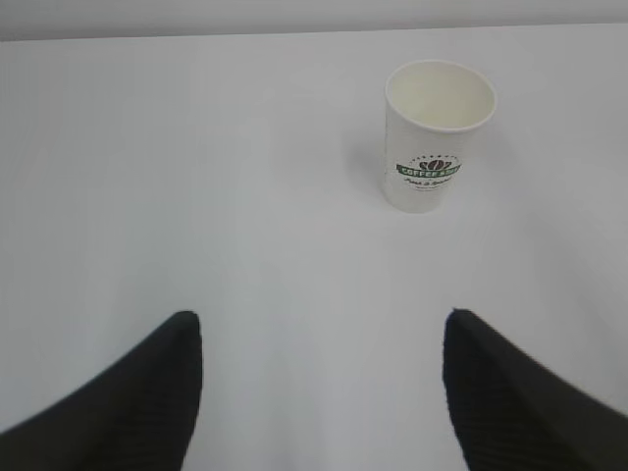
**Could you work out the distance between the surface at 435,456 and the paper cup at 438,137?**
221mm.

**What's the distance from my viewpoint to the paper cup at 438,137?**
362mm.

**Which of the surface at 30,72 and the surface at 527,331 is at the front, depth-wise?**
The surface at 527,331.

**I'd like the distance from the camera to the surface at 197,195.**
454mm.

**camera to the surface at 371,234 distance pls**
434mm.

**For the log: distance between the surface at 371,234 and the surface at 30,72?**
442mm.

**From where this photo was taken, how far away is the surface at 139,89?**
549mm.

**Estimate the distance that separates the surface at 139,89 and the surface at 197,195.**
179mm.

